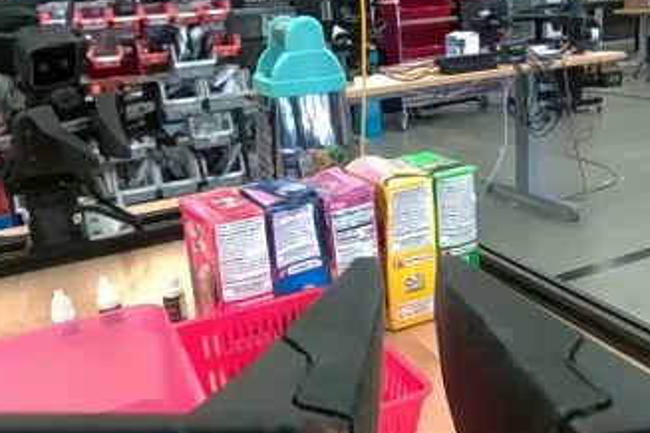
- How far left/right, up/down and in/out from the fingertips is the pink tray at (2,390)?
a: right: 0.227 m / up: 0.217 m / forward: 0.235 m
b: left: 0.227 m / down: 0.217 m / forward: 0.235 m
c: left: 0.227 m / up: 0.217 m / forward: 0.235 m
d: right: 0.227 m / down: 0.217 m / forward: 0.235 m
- b: left: 0.227 m / down: 0.217 m / forward: 0.235 m
